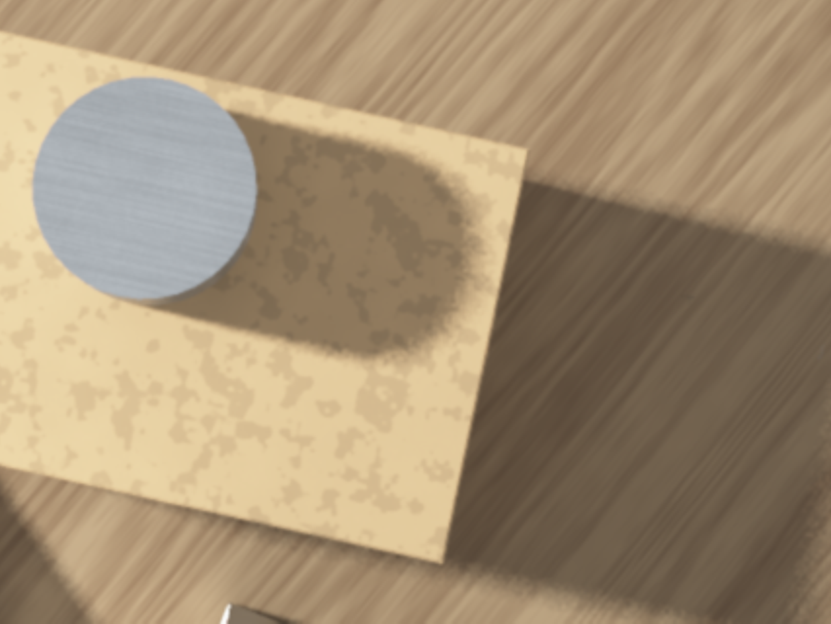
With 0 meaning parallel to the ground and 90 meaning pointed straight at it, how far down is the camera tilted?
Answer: 85 degrees
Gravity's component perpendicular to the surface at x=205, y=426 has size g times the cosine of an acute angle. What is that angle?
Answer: 0 degrees
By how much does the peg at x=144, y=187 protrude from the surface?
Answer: 0.9 in
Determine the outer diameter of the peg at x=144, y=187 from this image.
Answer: 1.5 in
